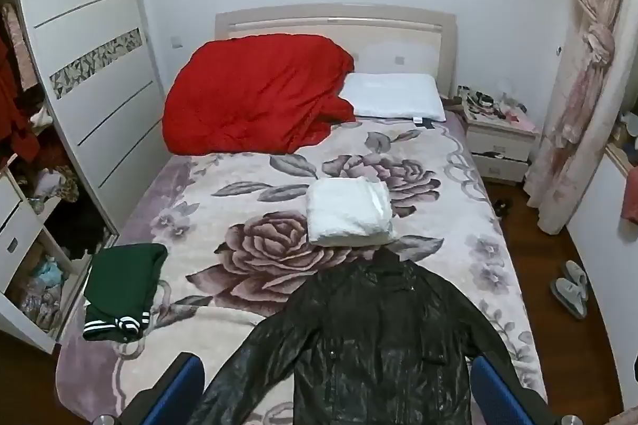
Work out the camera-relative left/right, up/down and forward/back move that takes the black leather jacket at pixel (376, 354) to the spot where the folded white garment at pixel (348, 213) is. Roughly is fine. left by 0.06 metres, up by 0.38 metres, forward by 0.21 metres
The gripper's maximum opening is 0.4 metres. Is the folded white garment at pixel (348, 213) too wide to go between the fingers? nope
